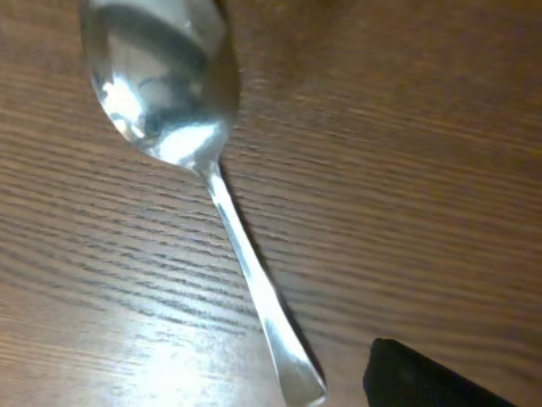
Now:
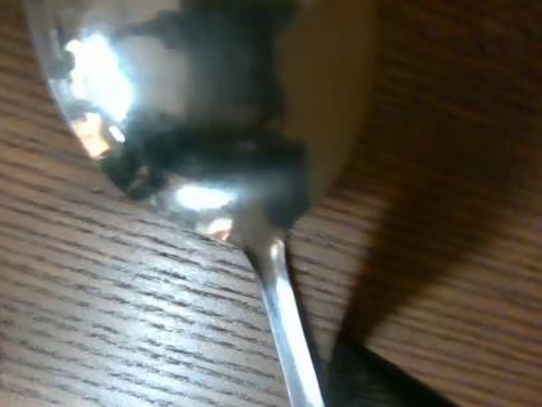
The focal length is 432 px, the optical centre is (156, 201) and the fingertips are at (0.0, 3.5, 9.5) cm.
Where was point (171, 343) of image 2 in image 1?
[171, 253]
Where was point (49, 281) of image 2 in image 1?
[97, 218]
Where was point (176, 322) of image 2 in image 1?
[173, 239]
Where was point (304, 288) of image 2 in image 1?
[242, 206]
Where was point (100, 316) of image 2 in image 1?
[128, 239]
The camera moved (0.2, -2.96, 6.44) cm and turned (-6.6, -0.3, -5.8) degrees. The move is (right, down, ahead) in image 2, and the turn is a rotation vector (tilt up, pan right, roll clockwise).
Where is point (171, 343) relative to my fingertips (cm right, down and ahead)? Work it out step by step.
Match in image 1: (171, 253)
Lens distortion: small
Without the rotation = (171, 253) rotated by (6.6, 0.3, 5.8) degrees = (170, 204)
Parallax in y = 204 - 343 = -139 px
Pixels from centre = 204 - 201 = 3 px
Depth = (focal length × move down - pixels from centre × move ahead) / parallax = (432 × (-2.96) - 3 × 6.44) / (-139) = (-1278.72 - 19.32) / (-139) = -1298.04 / (-139) = 9.3 cm
Right of the camera = (x - centre x) × depth / focal length = (171 - 156) × 9.3 / 432 = 0.3 cm
Down from the camera = (y - centre y) × depth / focal length = (343 - 201) × 9.3 / 432 = 3.1 cm
From the fingertips = (right, down, depth) - fingertips = (0.3, 3.1, 9.3) - (0.0, 3.5, 9.5) = (0.3, -0.4, -0.2) cm
Is that point where the fingertips would close? yes
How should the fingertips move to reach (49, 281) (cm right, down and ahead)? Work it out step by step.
Match in image 1: (97, 218)
Lens distortion: small
Without the rotation = (97, 218) rotated by (6.6, 0.3, 5.8) degrees = (100, 162)
Parallax in y = 162 - 281 = -119 px
Pixels from centre = 162 - 201 = -39 px
Depth = (focal length × move down - pixels from centre × move ahead) / parallax = (432 × (-2.96) - (-39) × 6.44) / (-119) = (-1278.72 - (-251.16)) / (-119) = -1027.56 / (-119) = 8.6 cm
Right of the camera = (x - centre x) × depth / focal length = (49 - 156) × 8.6 / 432 = -2.1 cm
Down from the camera = (y - centre y) × depth / focal length = (281 - 201) × 8.6 / 432 = 1.6 cm
From the fingertips = (right, down, depth) - fingertips = (-2.1, 1.6, 8.6) - (0.0, 3.5, 9.5) = (-2.1, -1.9, -0.9) cm
Is that point where the fingertips would close? no
